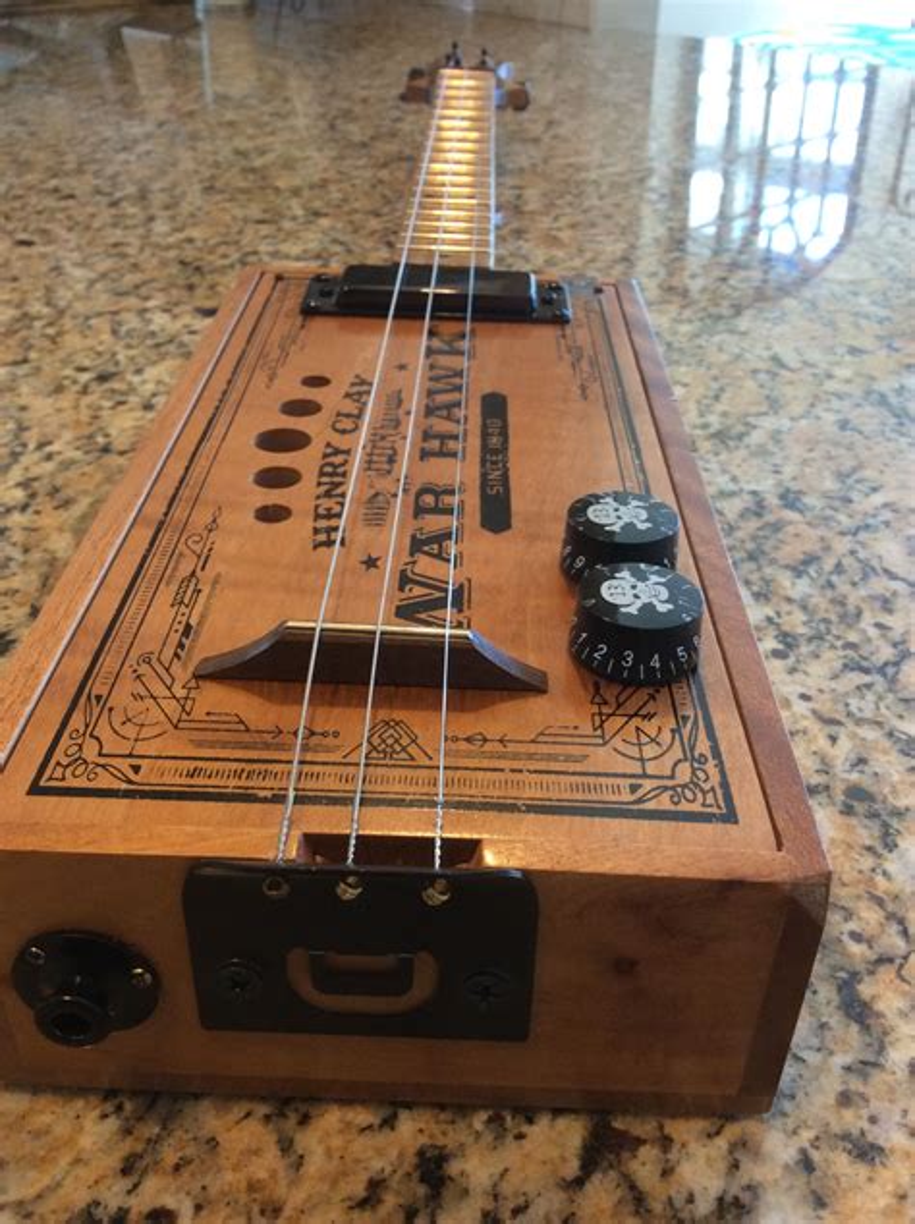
Prompt: Tell me if the guitar neck at <456, 176> is nearer to the camera than 100 cm. Reply YES or NO.
Response: YES

Prompt: What distance separates pixel <479, 709> from the camera?
Response: 44.8 cm

Prompt: Need the farther of pixel <854, 813> and the headstock at <483, 62> from the camera.
Response: The headstock at <483, 62>

